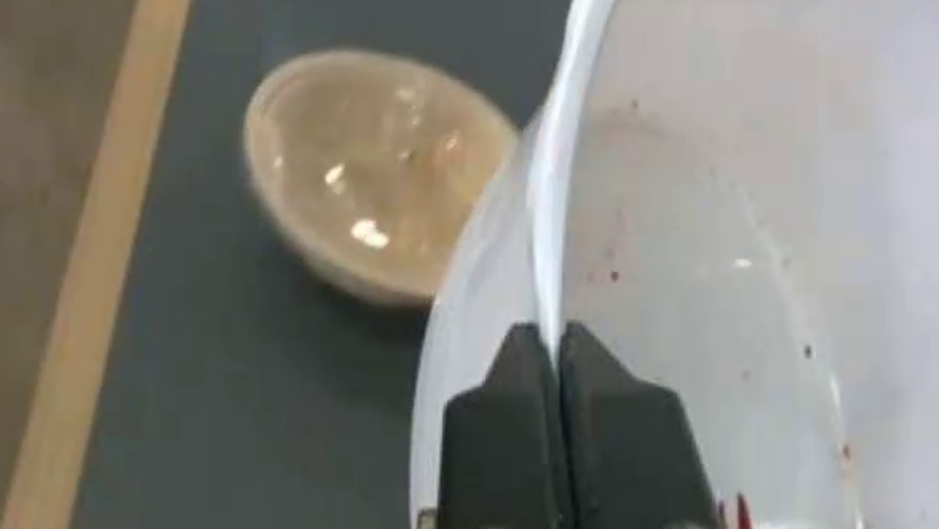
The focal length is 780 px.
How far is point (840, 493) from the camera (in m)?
0.25
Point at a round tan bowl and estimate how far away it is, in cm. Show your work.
Position in the image: (376, 151)
Edges: (308, 262), (414, 63)
Span in the image = √((414 − 308)² + (262 − 63)²) = 225 px
Real span ≈ 15.5 cm
Depth = focal length × real span / span in the image = 780 × 15.5 / 225 = 53.7 cm
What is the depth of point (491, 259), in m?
0.17
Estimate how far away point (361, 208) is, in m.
0.57
